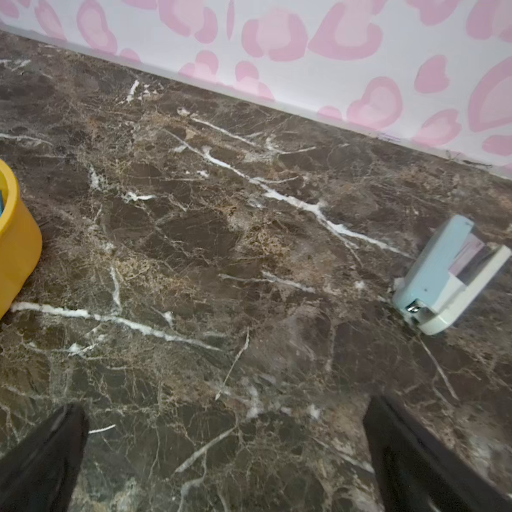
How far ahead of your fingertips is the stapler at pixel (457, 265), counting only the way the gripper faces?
about 5.8in
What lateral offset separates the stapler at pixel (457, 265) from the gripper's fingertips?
7.4in to the right
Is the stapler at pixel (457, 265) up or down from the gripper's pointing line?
down
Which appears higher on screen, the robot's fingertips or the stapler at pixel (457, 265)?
the stapler at pixel (457, 265)
